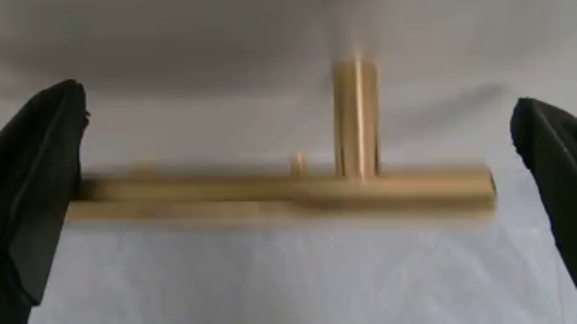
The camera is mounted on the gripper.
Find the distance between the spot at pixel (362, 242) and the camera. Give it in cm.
About 48.7cm

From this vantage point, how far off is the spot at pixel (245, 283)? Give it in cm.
About 48.3cm

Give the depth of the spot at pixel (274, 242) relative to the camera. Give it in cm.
About 48.6cm

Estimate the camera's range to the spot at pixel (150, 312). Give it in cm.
About 47.9cm

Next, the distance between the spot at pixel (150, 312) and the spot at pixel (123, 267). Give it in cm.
About 4.4cm

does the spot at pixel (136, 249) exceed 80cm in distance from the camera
No

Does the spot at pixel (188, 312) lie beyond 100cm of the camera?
No

